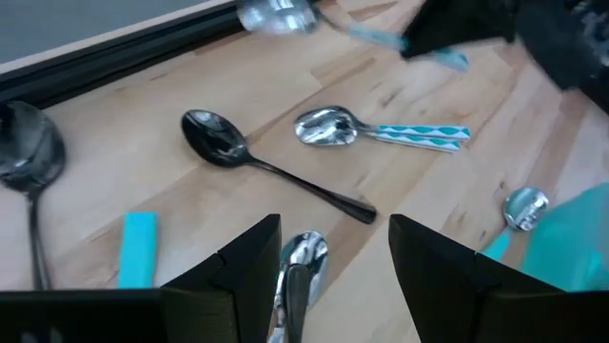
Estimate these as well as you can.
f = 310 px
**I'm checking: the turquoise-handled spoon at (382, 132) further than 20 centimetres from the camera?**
Yes.

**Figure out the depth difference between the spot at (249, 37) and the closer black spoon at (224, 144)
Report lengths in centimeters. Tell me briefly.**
Approximately 7.5 centimetres.

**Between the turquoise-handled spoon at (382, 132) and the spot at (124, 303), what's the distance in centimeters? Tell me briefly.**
About 28.7 centimetres, straight-line.

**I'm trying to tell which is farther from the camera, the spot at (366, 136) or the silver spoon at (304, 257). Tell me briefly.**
The spot at (366, 136), it's more distant.

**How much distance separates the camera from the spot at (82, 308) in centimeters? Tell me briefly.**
Estimated at 3.5 centimetres.

